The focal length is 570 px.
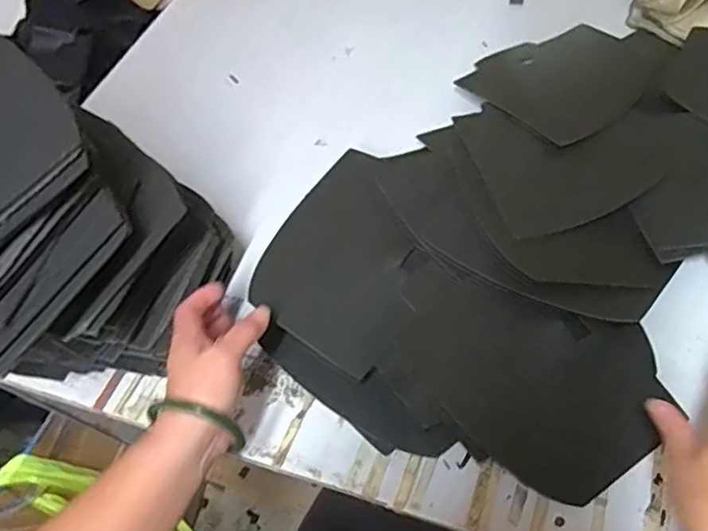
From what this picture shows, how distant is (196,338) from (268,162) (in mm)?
316

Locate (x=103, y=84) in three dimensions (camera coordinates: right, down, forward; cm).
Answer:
(-32.2, -23.9, 85.2)

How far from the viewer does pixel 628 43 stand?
692 millimetres

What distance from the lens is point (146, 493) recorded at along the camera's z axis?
412 millimetres

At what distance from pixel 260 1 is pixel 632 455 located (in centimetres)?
78.7

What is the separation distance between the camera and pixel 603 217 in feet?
1.771

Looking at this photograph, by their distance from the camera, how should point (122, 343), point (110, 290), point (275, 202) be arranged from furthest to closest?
point (275, 202), point (122, 343), point (110, 290)

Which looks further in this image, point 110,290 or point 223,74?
point 223,74

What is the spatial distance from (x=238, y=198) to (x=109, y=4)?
0.675m

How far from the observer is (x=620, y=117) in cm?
61.3

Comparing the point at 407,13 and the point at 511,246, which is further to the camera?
the point at 407,13

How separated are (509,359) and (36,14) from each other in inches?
43.29

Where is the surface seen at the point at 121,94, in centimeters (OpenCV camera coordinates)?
(-29.1, -21.9, 82.4)

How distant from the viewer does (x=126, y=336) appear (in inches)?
19.99

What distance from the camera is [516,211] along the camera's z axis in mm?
546

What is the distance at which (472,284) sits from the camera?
1.660 ft

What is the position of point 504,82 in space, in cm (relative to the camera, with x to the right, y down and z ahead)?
(18.3, -21.9, 67.7)

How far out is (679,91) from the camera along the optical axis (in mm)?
618

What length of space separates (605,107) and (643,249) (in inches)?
7.79

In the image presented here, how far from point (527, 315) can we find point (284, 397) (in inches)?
9.42

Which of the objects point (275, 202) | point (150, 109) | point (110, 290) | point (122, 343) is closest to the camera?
point (110, 290)

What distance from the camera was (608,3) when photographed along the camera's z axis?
74.7 centimetres
